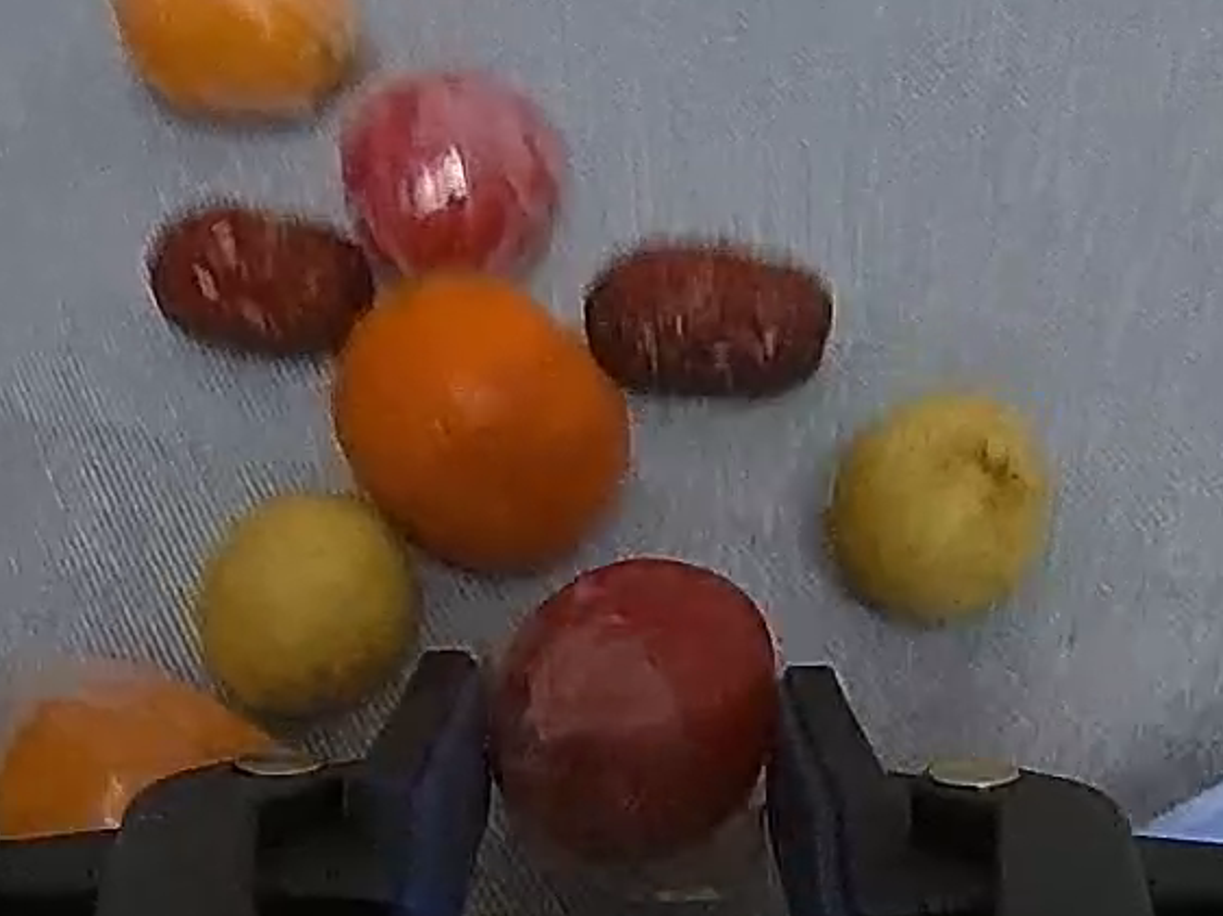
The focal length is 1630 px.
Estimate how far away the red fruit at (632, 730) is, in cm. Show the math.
Physical size ≈ 2.8 cm
Edge pixels: (625, 862), (643, 560)
Size in the image = sqrt((643 - 625)^2 + (862 - 560)^2) = 303 px
Depth = focal length * physical size / size in the image = 1630 * 2.8 / 303 = 15.1 cm
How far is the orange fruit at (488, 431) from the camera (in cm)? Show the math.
Physical size ≈ 3.8 cm
Edge pixels: (369, 312), (589, 532)
Size in the image = sqrt((589 - 369)^2 + (532 - 312)^2) = 311 px
Depth = focal length * physical size / size in the image = 1630 * 3.8 / 311 = 19.9 cm
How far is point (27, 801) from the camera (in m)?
0.161
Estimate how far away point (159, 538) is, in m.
0.219
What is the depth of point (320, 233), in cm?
23.1
